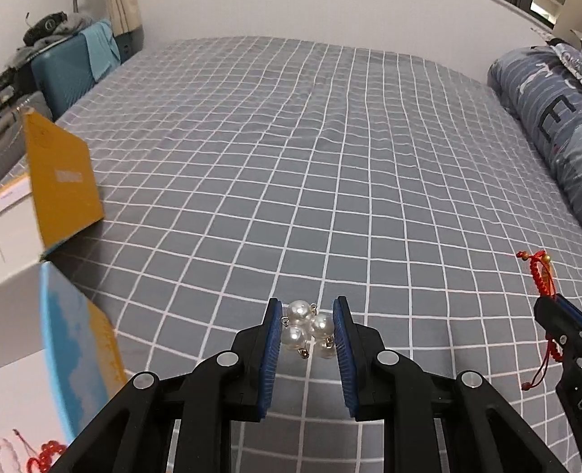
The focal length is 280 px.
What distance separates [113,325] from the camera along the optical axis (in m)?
0.237

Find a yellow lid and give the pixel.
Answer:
(61,181)

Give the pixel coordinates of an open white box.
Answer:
(2,420)

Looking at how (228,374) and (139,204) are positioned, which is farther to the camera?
(139,204)

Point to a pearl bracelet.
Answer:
(309, 329)

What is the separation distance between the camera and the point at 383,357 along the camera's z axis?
0.235 ft

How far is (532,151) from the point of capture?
0.566 m

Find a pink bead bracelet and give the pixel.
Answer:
[6, 460]

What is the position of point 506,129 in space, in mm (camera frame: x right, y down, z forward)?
(640, -329, 601)

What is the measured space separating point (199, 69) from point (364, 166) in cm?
61.0

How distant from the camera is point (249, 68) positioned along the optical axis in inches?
27.15

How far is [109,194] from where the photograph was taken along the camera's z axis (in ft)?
1.232

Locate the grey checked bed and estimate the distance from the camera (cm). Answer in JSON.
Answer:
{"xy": [309, 149], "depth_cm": 46.6}

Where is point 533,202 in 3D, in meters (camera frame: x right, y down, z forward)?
(0.516, -0.077, 0.423)

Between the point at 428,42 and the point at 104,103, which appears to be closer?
the point at 104,103

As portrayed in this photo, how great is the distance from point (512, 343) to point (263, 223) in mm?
348

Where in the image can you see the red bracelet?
[541, 273]

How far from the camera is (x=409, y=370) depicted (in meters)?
0.065

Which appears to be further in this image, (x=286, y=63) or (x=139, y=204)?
(x=286, y=63)

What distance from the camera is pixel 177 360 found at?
224 mm

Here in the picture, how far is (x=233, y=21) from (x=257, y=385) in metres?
1.117

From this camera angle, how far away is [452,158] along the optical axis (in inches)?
19.39

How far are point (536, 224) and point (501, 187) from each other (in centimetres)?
10.8
